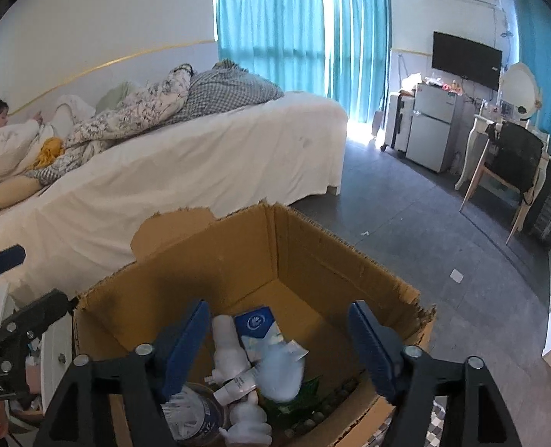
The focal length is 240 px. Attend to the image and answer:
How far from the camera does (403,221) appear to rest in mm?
1273

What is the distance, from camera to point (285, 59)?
2.402 meters

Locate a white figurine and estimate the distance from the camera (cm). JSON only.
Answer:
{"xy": [247, 428], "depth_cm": 16.6}

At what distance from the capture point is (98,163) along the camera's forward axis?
700 millimetres

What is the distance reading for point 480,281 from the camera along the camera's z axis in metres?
0.857

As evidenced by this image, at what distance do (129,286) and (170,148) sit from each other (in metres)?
0.685

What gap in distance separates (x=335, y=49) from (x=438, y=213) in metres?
2.625

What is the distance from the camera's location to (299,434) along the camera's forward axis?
0.173m

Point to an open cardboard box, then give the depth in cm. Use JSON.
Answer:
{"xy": [310, 259], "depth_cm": 28.4}

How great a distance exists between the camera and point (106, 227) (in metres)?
0.714

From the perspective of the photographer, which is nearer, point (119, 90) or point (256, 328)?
point (256, 328)

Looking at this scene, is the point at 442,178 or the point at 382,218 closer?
the point at 382,218

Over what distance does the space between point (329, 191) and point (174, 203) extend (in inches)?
38.44

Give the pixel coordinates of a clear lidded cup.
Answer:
[195,416]

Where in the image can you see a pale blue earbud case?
(281, 374)

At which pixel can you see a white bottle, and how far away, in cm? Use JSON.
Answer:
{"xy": [227, 347], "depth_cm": 25.3}

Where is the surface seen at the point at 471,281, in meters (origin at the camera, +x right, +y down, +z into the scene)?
(0.991, 0.270, 0.868)

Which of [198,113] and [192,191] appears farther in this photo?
[198,113]

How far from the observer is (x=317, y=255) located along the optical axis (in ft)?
0.890

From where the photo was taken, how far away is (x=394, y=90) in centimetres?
215.6

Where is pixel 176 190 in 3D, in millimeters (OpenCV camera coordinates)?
(-376, -130, 845)

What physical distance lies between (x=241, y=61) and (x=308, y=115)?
1743 mm
